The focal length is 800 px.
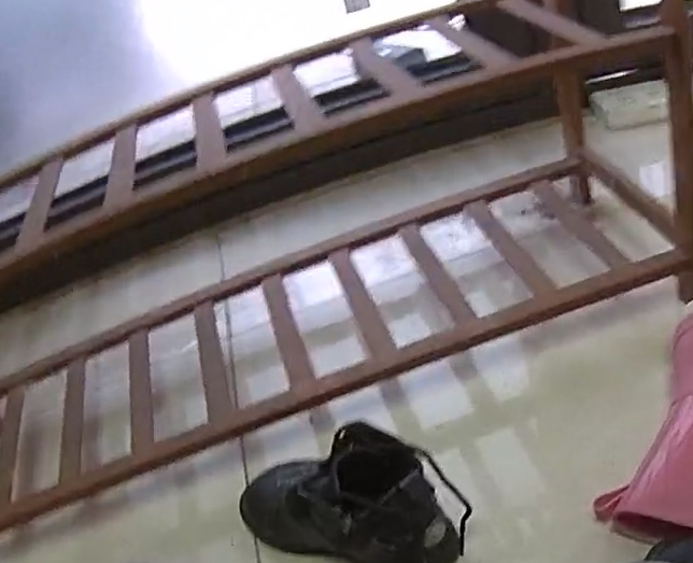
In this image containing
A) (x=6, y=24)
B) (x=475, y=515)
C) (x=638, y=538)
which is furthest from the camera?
(x=6, y=24)

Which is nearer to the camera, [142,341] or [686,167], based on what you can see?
[686,167]

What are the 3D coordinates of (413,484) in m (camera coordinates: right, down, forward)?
(0.040, 0.122, 0.473)

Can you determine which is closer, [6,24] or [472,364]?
[472,364]

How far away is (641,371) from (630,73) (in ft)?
1.834

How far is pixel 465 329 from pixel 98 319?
1.617ft

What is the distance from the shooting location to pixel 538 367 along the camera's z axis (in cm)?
64.8

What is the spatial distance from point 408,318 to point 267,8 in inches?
18.35

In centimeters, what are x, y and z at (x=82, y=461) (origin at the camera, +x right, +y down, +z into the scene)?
(-23.3, 14.7, 66.6)

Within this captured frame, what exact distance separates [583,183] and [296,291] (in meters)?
0.318

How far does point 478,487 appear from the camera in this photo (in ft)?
1.847

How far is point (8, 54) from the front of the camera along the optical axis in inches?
35.32

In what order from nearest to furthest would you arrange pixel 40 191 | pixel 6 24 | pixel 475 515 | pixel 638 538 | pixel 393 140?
pixel 638 538
pixel 475 515
pixel 40 191
pixel 6 24
pixel 393 140

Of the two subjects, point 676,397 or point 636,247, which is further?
point 636,247

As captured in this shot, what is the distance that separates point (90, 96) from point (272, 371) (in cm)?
48.0

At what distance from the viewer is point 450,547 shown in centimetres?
50.2

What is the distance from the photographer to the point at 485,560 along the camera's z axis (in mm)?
506

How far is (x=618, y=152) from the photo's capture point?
3.025 feet

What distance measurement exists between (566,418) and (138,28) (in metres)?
0.671

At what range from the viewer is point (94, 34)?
2.981 ft

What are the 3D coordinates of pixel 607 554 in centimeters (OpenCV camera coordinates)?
(16.8, 17.4, 48.0)

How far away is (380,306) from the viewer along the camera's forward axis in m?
0.712

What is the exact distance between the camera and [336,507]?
0.479m
